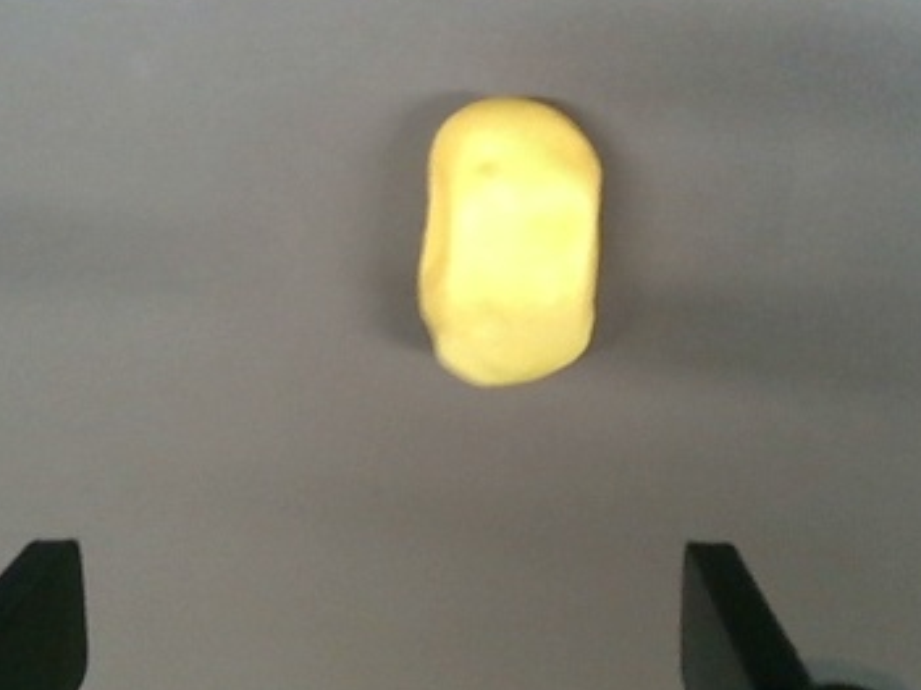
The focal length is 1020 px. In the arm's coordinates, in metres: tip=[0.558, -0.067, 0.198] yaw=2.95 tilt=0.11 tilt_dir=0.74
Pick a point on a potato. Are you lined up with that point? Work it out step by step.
Potato: pixel (512, 237)
Going straight down, the gripper lands at: (445, 354)
Error right in the image ~ 0.020 m
Error up in the image ~ 0.035 m
Image right, in the arm's axes = (cos(yaw), sin(yaw)) = (cos(2.95), sin(2.95)) = (-0.982, 0.190)
Image up, in the arm's axes = (-sin(yaw), cos(yaw)) = (-0.190, -0.982)
Move = error right * image right + error up * image up = 0.020 * (-0.982, 0.190) + 0.035 * (-0.190, -0.982) = (-0.026, -0.031) m
Target = tip + move = (0.558, -0.067) + (-0.026, -0.031) = (0.532, -0.098) m
Distance to move = sqrt((-0.026)**2 + (-0.031)**2) = 0.040 m
Lined up (within 0.02 m)? 0.040 >= 0.02, so no
